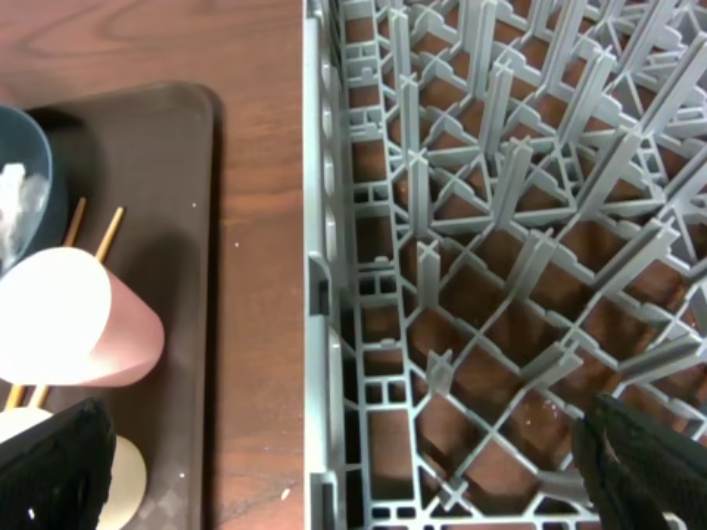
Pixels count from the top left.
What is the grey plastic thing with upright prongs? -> It looks like a dish rack.
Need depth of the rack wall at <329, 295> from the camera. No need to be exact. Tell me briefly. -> Estimated at 0.23 m.
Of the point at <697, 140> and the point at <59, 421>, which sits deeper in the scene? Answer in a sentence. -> The point at <697, 140> is the farther one.
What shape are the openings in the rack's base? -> Many of the openings in the middle are diamond-shaped, with smaller rectangular ones along the edge.
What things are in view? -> Grey rack, brown tray, pink cup, dark blue dish, thin sticks, wooden table, black gripper tips
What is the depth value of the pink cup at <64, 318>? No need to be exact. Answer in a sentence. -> It's 0.25 m away.
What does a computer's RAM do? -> It temporarily holds the data and programs the computer is using.
